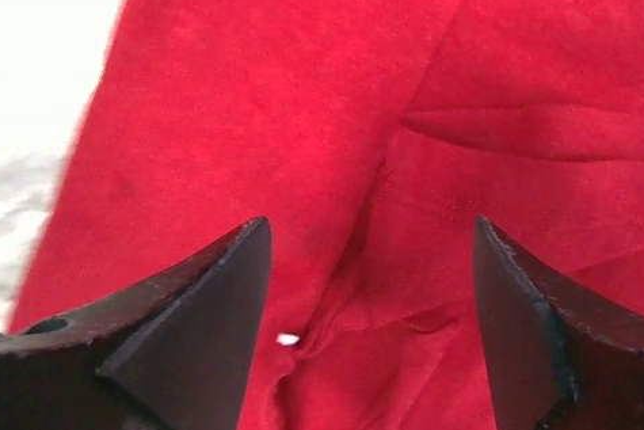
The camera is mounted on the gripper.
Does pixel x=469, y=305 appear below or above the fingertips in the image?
Below.

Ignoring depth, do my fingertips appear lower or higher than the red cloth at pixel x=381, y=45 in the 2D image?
Lower.

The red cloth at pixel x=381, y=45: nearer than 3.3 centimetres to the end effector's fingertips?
No.

